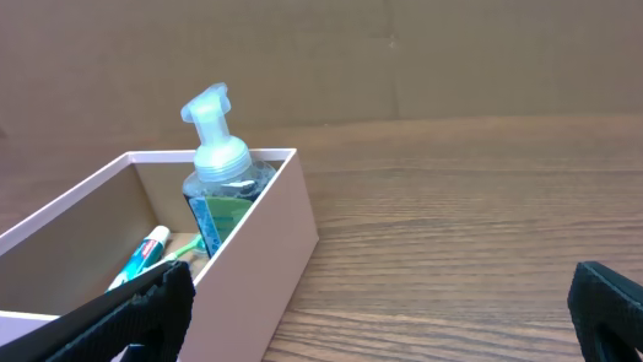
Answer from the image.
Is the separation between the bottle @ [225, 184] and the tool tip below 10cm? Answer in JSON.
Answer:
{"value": false}
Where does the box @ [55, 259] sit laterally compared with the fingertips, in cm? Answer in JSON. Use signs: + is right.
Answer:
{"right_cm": -26.8}
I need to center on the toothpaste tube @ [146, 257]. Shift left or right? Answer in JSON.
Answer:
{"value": "left"}
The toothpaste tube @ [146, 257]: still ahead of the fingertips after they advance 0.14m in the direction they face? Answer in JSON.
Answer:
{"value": true}
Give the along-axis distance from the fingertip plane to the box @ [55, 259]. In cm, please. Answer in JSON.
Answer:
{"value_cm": 18.3}
